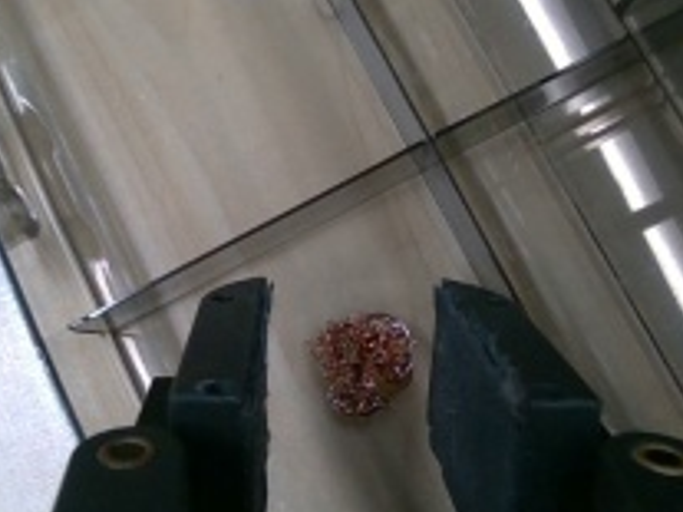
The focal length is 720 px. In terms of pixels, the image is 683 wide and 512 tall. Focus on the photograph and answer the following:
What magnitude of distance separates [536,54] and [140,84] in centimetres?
7.4

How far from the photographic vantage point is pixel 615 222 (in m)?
0.13

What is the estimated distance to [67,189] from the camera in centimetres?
13.3

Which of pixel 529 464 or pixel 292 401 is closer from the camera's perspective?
pixel 529 464

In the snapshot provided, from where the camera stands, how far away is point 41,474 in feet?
0.41

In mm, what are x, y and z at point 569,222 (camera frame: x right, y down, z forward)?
(40, -6, 131)

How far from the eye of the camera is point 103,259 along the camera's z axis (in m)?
0.13

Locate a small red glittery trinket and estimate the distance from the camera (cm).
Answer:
(364, 365), 12.3 cm

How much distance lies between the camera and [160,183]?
5.23 inches

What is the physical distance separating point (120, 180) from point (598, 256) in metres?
0.09

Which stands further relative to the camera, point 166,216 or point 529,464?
point 166,216

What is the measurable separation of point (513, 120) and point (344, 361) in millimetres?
53

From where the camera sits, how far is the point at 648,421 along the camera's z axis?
0.414 feet

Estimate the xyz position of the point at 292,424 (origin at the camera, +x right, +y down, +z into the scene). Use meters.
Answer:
(-0.009, 0.030, 0.127)

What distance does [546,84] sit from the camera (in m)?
0.13

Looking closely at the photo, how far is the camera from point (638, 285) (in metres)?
0.13
